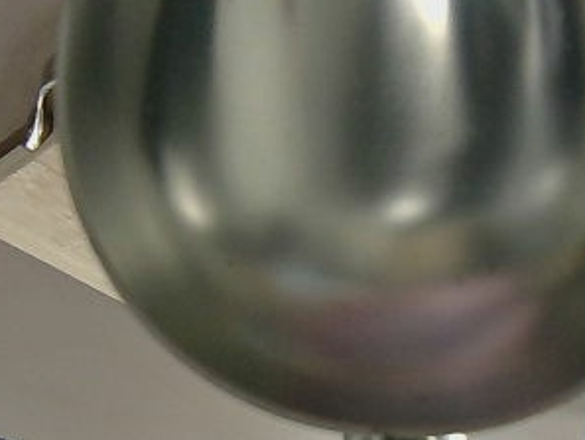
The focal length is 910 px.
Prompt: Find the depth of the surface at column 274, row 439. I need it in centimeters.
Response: 65.7 centimeters

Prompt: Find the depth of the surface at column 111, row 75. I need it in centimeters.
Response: 11.8 centimeters

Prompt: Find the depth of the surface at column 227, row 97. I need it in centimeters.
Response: 11.4 centimeters

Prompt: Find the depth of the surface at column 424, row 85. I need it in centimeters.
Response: 11.7 centimeters

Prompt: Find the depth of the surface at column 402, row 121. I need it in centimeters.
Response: 11.6 centimeters

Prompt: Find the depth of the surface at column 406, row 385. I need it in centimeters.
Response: 11.3 centimeters

